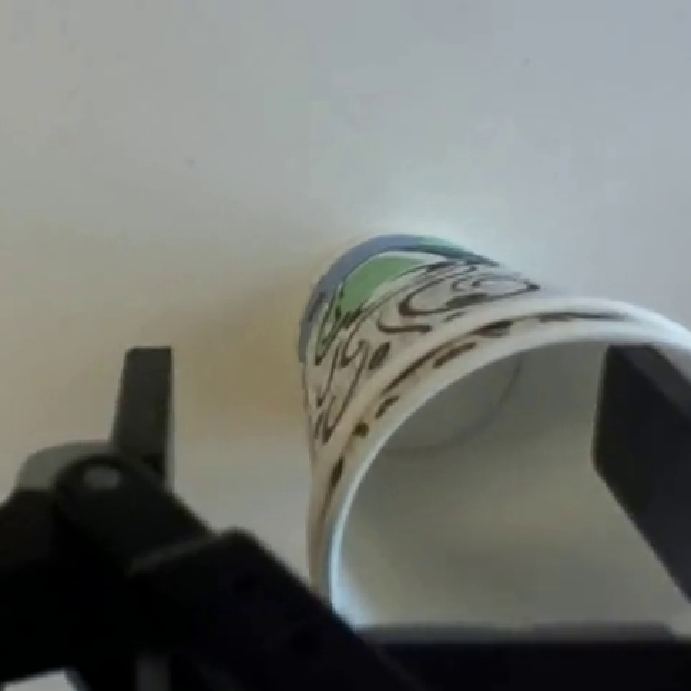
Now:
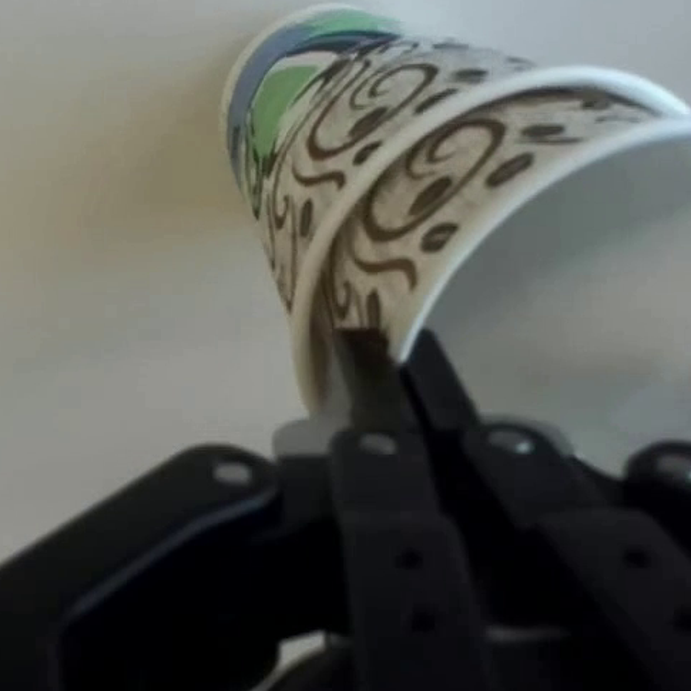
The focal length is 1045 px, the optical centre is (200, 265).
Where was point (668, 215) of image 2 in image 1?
out of view
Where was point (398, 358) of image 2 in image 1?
on the gripper
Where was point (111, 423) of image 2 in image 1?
hidden
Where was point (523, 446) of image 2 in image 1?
on the gripper
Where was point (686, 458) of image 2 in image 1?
on the gripper
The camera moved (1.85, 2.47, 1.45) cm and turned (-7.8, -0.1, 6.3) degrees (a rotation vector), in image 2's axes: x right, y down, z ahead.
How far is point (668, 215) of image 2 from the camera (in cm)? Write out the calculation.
Same point in image 1: out of view, so can't triangulate
Depth by eye ≈ 19.0 cm
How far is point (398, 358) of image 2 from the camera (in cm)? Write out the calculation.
Same point in image 1: it moves with the camera, so can't triangulate
Depth by eye ≈ 15.4 cm
